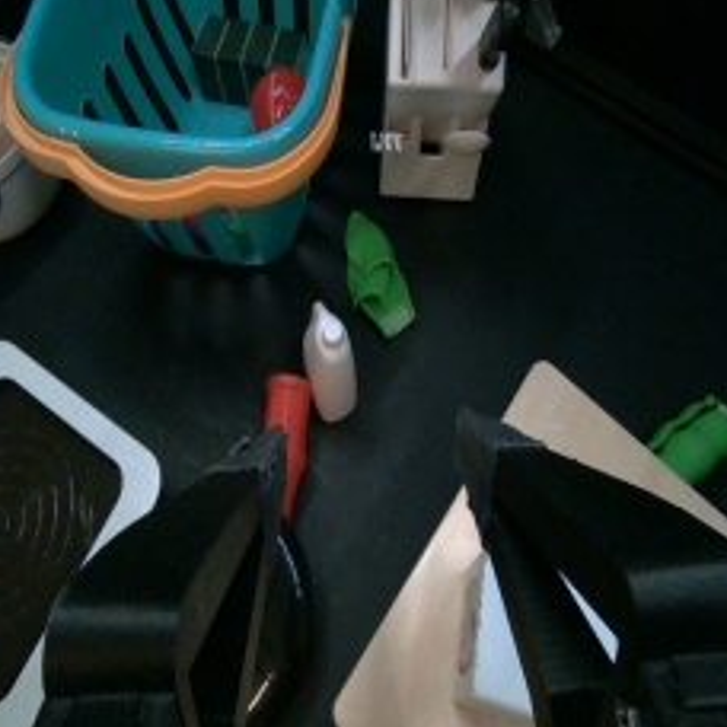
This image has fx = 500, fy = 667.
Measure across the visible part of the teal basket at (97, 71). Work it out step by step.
Physical span ≈ 19.1 cm
Edges: (11, 81), (333, 81)
Span in the image = 333 - 11 = 322 px
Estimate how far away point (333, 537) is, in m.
0.330
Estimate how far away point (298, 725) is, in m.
0.294
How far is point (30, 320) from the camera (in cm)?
39.3
